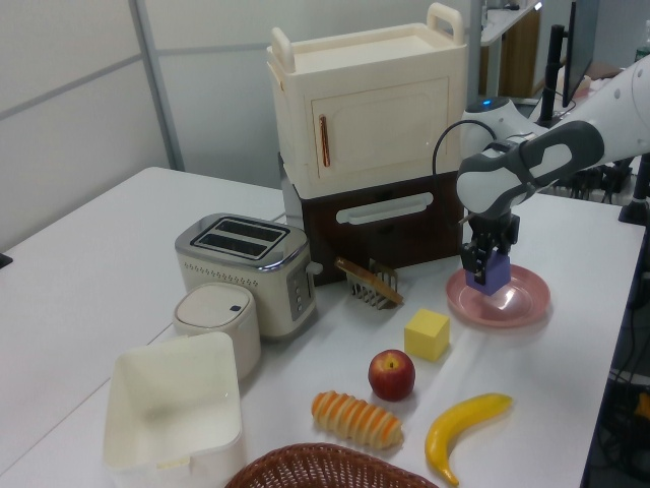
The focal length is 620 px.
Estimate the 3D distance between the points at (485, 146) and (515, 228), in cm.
23.5
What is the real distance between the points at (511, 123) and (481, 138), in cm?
5.2
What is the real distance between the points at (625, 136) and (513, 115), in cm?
24.7
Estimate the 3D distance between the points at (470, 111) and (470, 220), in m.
0.21
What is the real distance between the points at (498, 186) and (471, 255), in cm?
24.9
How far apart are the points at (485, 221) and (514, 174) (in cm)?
24.0
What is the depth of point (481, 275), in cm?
115.8
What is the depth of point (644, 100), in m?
0.69
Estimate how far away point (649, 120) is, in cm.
70.1
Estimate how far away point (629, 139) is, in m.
0.73
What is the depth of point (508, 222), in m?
1.09
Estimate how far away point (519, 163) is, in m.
0.84
